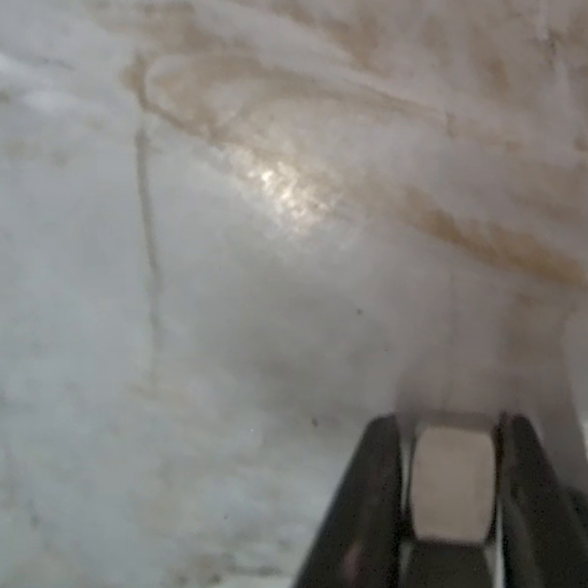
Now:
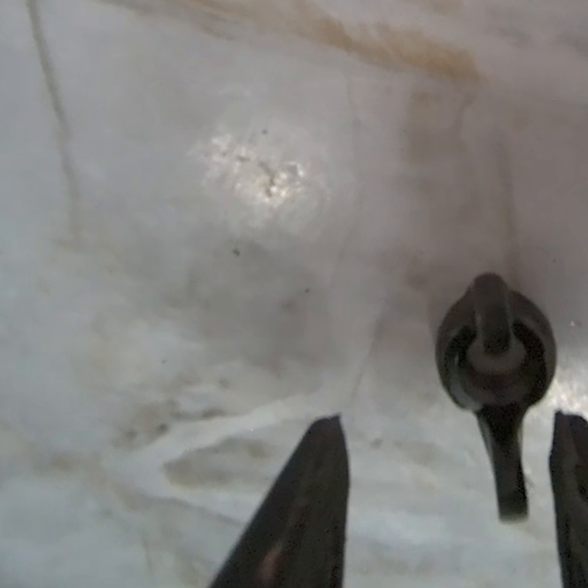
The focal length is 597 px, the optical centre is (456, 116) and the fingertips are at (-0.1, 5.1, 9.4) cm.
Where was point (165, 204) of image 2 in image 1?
[248, 366]
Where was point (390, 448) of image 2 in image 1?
out of view
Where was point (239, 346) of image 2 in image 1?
[305, 512]
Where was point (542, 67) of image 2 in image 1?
out of view
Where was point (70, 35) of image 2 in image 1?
[175, 195]
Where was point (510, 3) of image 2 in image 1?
out of view
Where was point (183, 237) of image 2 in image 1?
[262, 401]
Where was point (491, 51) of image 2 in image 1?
out of view
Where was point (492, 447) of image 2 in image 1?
out of view
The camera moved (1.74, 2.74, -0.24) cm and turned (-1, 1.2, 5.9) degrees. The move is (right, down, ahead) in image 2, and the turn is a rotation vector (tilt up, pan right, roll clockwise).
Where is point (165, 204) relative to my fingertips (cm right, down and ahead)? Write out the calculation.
In image 1: (248, 366)
Lens distortion: small
Corrected for the turn = (248, 366) rotated by (1, -1.2, -5.9) degrees = (262, 376)
Disparity in y = 376 − 204 = 172 px
Pixels from centre = 376 − 116 = 260 px
Depth = (focal length × move down − pixels from centre × move ahead) ÷ disparity = (597 × 2.74 − 260 × (-0.24)) ÷ 172 = (1635.78 − (-62.4)) ÷ 172 = 1698.18 ÷ 172 = 9.9 cm
Right of the camera ≈ -4.8 cm
Down from the camera ≈ 1.3 cm
Offset = (right, down, depth) − fingertips = (-4.8, 1.3, 9.9) − (-0.1, 5.1, 9.4) = (-4.7, -3.8, 0.5) cm
Would closing now pinch that exact spot? no
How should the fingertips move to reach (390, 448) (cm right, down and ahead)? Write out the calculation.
In image 1: out of view, so can't triangulate
Depth by eye ≈ 11.3 cm
Right of the camera ≈ -1.2 cm
Down from the camera ≈ 5.9 cm
Offset = (right, down, depth) − fingertips = (-1.2, 5.9, 11.3) − (-0.1, 5.1, 9.4) = (-1.1, 0.8, 1.9) cm
Would closing now pinch that exact spot? maybe
